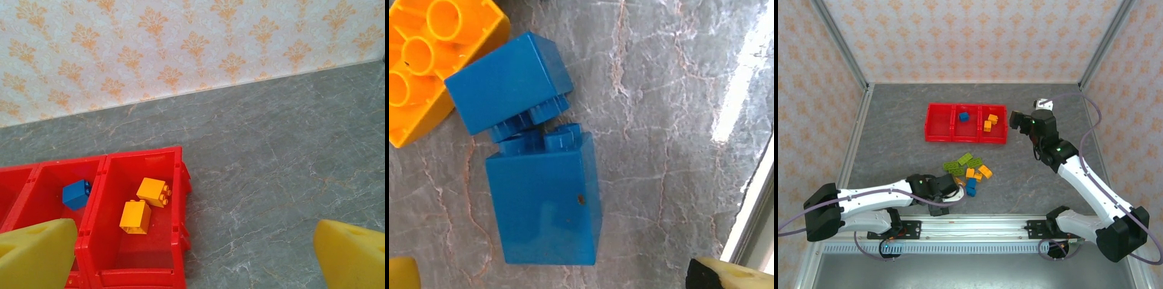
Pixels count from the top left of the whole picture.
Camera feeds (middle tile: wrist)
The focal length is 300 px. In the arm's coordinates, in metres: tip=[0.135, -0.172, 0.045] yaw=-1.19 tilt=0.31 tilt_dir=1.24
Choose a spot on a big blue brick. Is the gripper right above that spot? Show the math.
Big blue brick: at (543, 208)
Going straight down, the gripper lands at: (552, 262)
Offset right in the picture ≈ -0.002 m
Offset up in the picture ≈ 0.019 m
Picture right, in the arm's axes = (cos(yaw), sin(yaw)) = (cos(-1.19), sin(-1.19)) = (0.372, -0.928)
Picture up, in the arm's axes = (-sin(yaw), cos(yaw)) = (0.928, 0.372)
Move = offset right * picture right + offset up * picture up = -0.002 * (0.372, -0.928) + 0.019 * (0.928, 0.372) = (0.017, 0.009) m
Goal = tip + move = (0.135, -0.172) + (0.017, 0.009) = (0.152, -0.163) m
Distance to move = sqrt(0.017^2 + 0.009^2) = 0.019 m
Lined up (within 0.02 m)? 0.019 < 0.02, so yes
